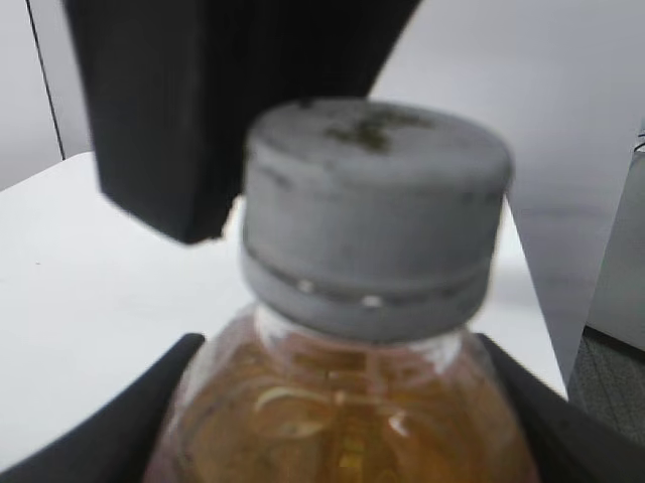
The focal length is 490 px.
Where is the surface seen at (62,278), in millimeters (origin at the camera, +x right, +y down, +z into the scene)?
(-211, 43, 407)

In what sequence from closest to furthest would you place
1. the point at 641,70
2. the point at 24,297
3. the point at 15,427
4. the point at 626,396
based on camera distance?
the point at 15,427 → the point at 24,297 → the point at 641,70 → the point at 626,396

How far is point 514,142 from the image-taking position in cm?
61.5

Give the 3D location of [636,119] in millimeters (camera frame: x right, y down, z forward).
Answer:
(360, -121, 573)

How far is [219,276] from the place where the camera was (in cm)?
40.8

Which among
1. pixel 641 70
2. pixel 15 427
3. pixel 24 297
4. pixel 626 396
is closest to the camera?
pixel 15 427

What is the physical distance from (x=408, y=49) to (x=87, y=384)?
49.2 cm

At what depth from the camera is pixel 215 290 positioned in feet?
1.280

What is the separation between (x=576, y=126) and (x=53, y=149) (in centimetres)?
66.9

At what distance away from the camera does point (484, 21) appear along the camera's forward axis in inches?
22.26

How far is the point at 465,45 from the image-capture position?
58.1cm

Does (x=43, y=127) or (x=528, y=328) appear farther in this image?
(x=43, y=127)

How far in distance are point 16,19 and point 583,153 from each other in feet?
2.261

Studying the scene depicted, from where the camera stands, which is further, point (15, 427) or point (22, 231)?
point (22, 231)

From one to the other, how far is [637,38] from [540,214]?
0.225m

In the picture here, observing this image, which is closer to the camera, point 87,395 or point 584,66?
point 87,395

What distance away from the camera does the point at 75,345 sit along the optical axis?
0.333 meters

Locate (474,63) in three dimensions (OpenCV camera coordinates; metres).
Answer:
(0.179, -0.190, 0.587)

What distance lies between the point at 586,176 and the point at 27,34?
699mm

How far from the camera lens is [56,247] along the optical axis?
0.452m

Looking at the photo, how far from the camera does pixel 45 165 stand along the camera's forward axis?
668mm

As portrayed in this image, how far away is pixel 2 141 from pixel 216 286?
1.305ft

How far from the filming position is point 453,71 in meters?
0.597
